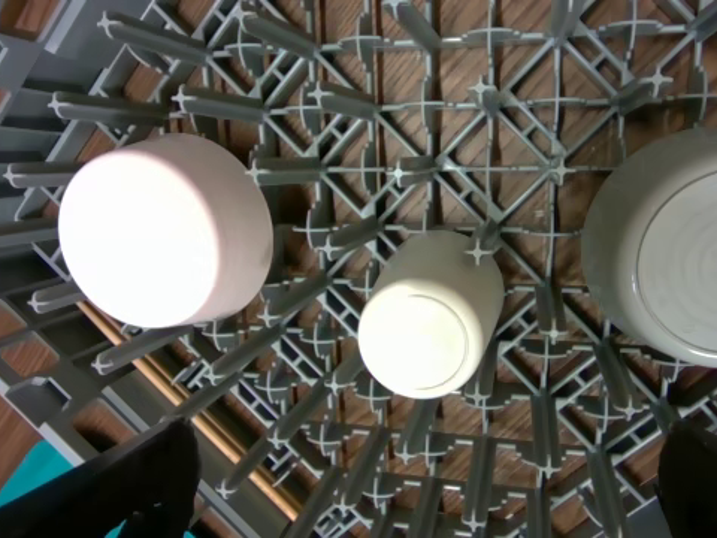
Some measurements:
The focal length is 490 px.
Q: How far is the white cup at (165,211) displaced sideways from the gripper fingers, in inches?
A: left 5.5in
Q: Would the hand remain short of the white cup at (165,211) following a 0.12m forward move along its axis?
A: yes
